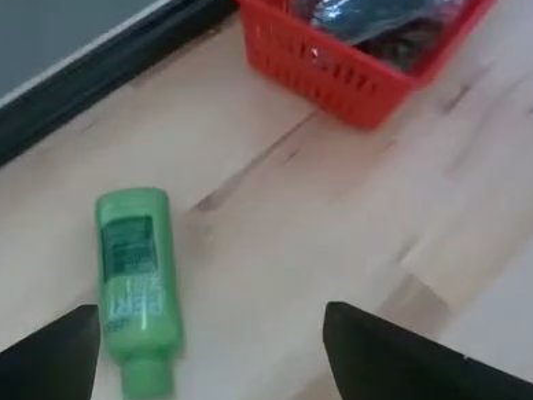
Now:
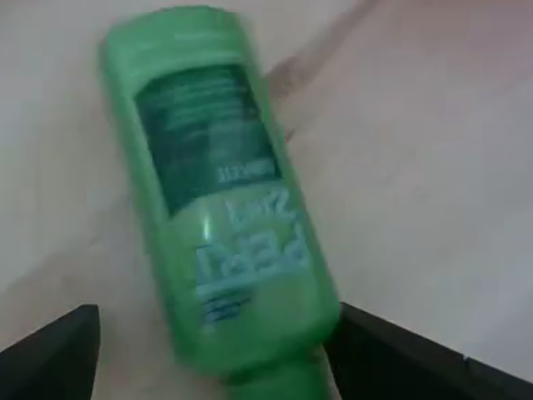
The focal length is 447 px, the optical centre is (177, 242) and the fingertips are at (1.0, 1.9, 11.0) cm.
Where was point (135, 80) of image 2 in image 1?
[104, 221]
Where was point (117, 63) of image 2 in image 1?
[101, 212]
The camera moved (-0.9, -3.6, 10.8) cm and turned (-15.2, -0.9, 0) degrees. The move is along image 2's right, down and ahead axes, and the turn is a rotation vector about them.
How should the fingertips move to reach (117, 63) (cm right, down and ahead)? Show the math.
In image 1: (101, 212)
Lens distortion: too large to triangulate
Estimated depth ~ 9.6 cm
Right of the camera = (x - centre x) * depth / focal length = (117 - 177) * 9.6 / 447 = -1.3 cm
Down from the camera = (y - centre y) * depth / focal length = (63 - 242) * 9.6 / 447 = -3.8 cm
From the fingertips = (right, down, depth) - fingertips = (-1.3, -3.8, 9.6) - (1.0, 1.9, 11.0) = (-2.3, -5.7, -1.4) cm
Between the fingers? no
